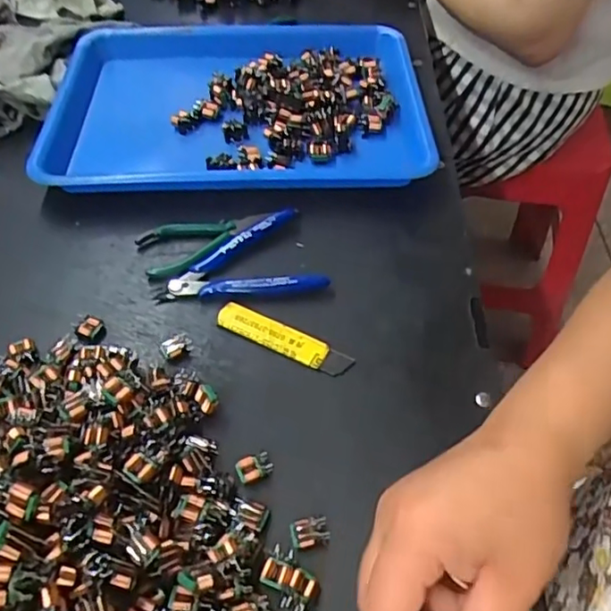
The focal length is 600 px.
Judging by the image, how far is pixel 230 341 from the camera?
40.4 cm

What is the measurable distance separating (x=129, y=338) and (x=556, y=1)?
538 mm

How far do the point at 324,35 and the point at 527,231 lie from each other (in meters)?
0.902

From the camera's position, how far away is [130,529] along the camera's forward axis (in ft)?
0.903

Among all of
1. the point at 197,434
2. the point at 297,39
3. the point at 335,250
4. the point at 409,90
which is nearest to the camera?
the point at 197,434

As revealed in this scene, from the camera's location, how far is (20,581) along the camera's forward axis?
0.229 metres

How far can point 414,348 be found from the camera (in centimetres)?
40.6

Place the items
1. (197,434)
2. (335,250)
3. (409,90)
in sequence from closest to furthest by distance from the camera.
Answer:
1. (197,434)
2. (335,250)
3. (409,90)

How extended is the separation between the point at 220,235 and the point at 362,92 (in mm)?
206

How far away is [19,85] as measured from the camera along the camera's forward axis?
541 mm

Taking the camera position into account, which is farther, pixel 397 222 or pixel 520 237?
pixel 520 237

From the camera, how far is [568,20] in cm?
63.5

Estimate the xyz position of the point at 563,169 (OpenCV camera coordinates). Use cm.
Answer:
(38.1, -20.1, 88.1)

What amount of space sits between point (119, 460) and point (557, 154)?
2.552ft

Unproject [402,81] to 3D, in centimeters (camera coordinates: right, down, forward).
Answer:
(8.9, -20.6, 54.9)

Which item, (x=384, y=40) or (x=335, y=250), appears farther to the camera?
(x=384, y=40)

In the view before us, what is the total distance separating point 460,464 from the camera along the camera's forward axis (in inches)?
10.19

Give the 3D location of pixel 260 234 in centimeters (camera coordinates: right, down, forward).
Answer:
(-3.4, -5.3, 44.8)

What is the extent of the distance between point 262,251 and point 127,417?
0.166m

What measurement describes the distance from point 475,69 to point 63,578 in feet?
2.414

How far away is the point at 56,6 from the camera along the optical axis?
0.681m

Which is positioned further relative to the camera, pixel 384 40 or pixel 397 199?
pixel 384 40

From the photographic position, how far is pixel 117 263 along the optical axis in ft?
1.470
